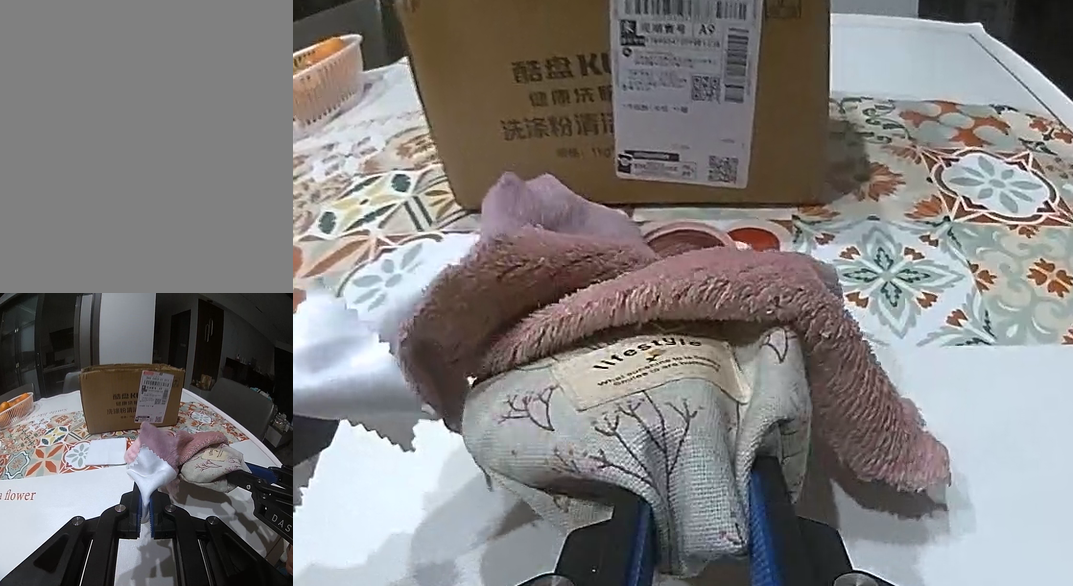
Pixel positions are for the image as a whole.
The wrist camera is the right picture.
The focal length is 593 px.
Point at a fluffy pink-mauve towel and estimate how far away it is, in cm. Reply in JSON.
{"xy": [653, 283], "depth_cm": 13.6}
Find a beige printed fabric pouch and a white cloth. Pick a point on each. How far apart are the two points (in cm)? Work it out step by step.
Beige printed fabric pouch: at (653, 427), depth ≈ 11.6 cm
White cloth: at (326, 360), depth ≈ 13.2 cm
Difference across the image ≈ 8.9 cm
Depth difference = 13.2 - 11.6 = 1.6 cm
Total distance = √(difference across the image² + depth difference²) = √(8.9² + 1.6²) = 9.0 cm
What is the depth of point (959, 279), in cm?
27.1
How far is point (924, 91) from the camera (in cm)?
45.5
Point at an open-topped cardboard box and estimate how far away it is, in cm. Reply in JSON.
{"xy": [624, 72], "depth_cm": 28.1}
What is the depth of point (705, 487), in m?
0.112
